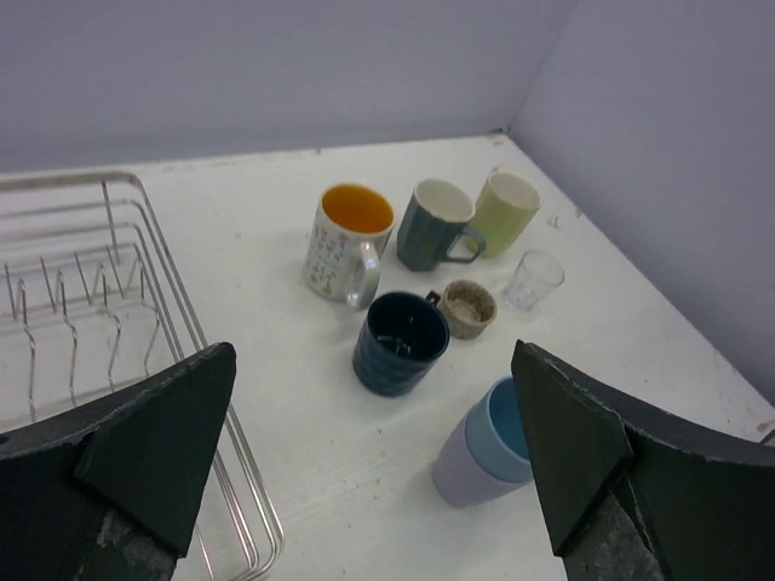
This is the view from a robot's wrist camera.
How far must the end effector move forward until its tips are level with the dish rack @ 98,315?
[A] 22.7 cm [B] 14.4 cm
A
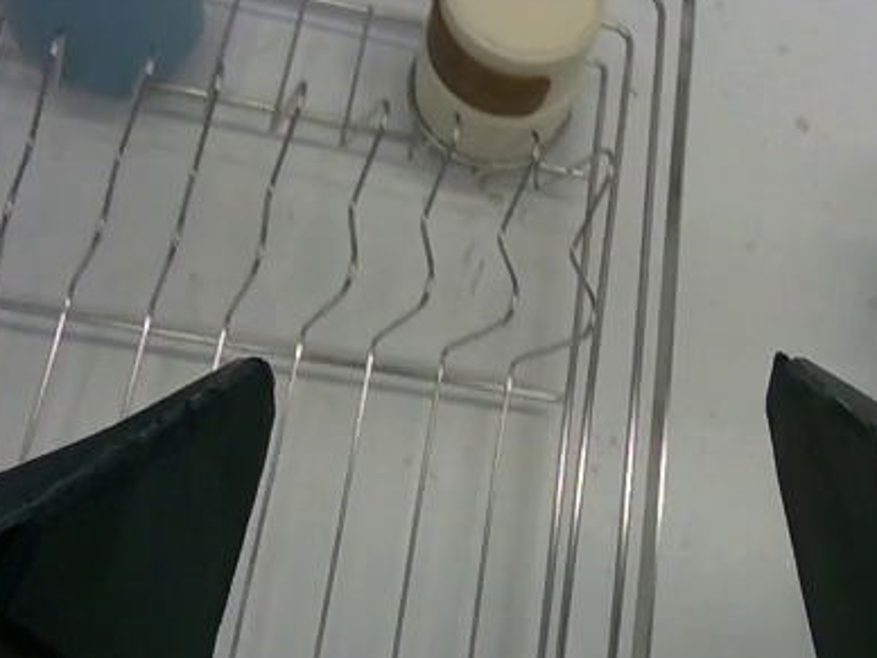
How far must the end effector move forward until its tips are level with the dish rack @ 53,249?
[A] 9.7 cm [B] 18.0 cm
B
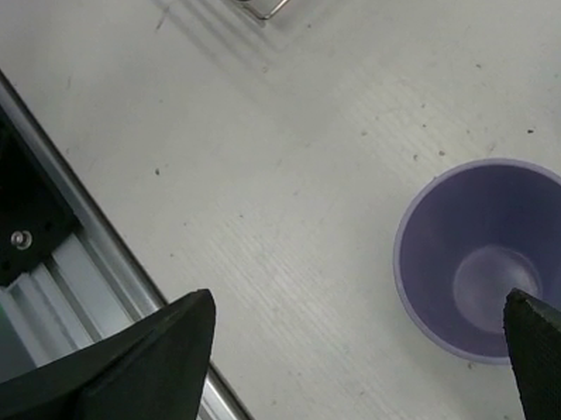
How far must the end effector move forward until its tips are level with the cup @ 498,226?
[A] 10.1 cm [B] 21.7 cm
A
